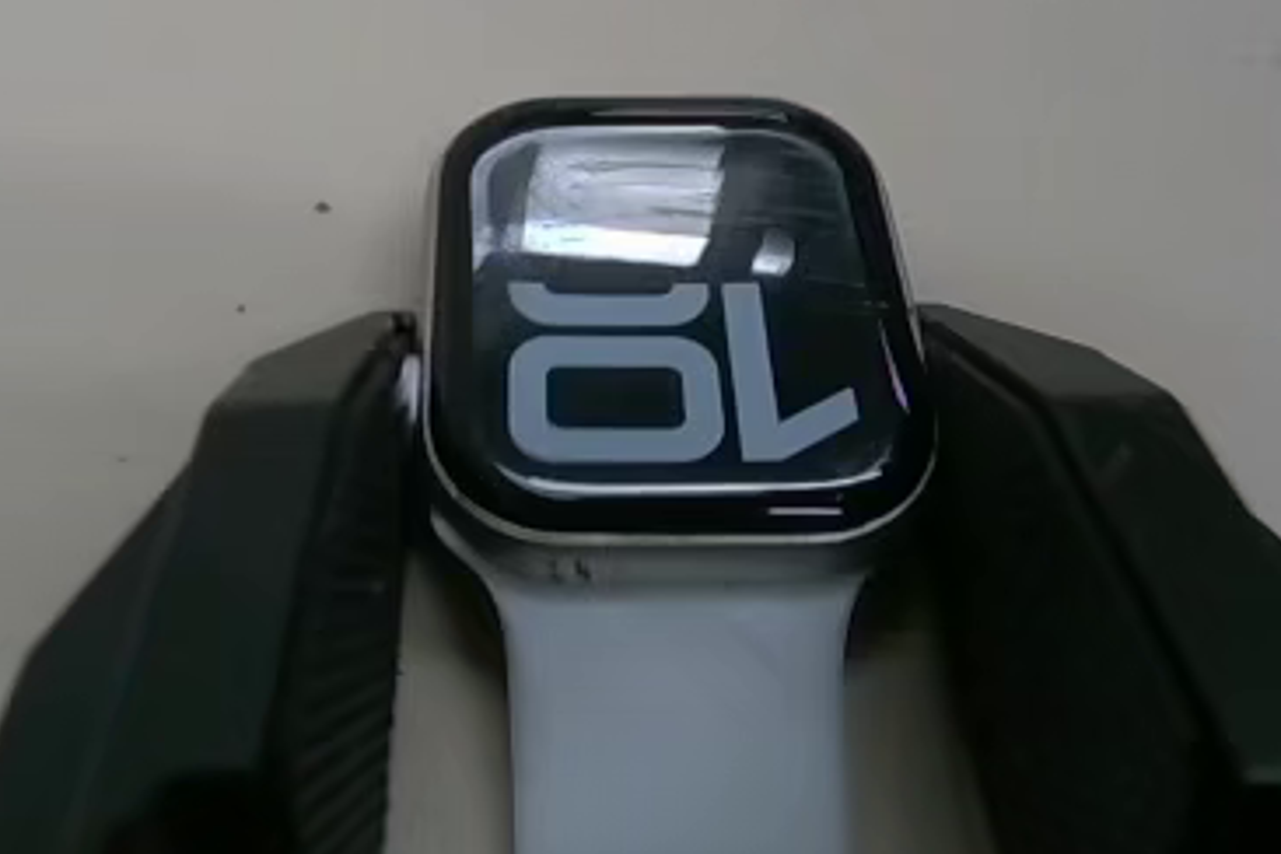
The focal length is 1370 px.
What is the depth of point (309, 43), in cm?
12.1
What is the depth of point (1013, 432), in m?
0.080
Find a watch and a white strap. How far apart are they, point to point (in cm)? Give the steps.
Watch: pixel (677, 397), depth ≈ 8.8 cm
White strap: pixel (677, 712), depth ≈ 8.3 cm
Offset across the image ≈ 1.8 cm
Depth offset = 8.8 − 8.3 = 0.5 cm
Distance = √(offset across the image² + depth offset²) = √(1.8² + 0.5²) = 1.9 cm
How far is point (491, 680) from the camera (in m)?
0.089
